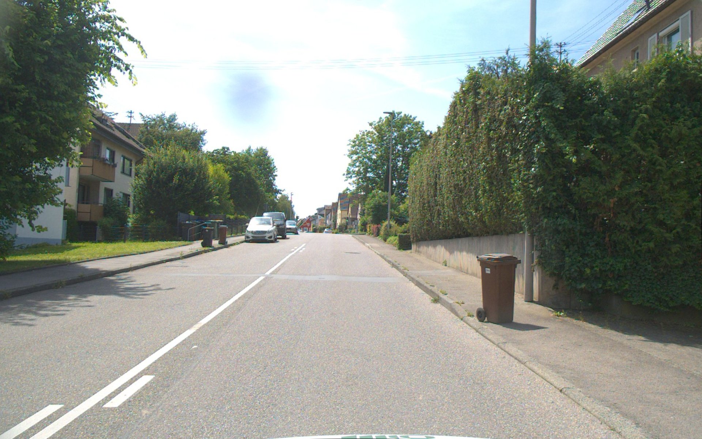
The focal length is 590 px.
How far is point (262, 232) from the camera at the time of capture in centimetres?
3686

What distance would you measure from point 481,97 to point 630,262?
4440 millimetres

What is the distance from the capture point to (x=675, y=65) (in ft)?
30.2

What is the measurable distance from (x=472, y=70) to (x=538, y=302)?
495cm

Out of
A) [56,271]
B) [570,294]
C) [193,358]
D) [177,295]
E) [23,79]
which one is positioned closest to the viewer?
[193,358]

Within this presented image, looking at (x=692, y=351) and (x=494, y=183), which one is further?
(x=494, y=183)

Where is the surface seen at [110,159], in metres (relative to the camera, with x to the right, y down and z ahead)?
(-17.30, -3.77, 41.49)

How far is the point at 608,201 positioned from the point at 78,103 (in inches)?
555

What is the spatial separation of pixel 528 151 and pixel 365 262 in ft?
37.6

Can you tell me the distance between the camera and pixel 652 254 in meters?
9.57

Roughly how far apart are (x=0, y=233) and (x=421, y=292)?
11.0m

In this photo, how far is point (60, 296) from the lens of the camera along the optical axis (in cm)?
1099

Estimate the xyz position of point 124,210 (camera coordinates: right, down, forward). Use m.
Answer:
(-15.08, -0.31, 38.38)

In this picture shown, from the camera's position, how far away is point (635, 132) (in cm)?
941

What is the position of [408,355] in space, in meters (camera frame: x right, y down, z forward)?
(0.58, 1.50, 6.69)

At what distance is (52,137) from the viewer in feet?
51.8

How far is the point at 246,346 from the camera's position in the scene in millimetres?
6978

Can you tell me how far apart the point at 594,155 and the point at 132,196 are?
4249cm

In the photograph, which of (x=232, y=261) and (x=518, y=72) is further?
(x=232, y=261)

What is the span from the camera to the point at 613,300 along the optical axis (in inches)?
387

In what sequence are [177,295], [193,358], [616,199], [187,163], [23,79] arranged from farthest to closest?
[187,163] → [23,79] → [177,295] → [616,199] → [193,358]

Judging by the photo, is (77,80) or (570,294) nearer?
(570,294)

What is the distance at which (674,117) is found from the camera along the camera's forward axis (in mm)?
9389
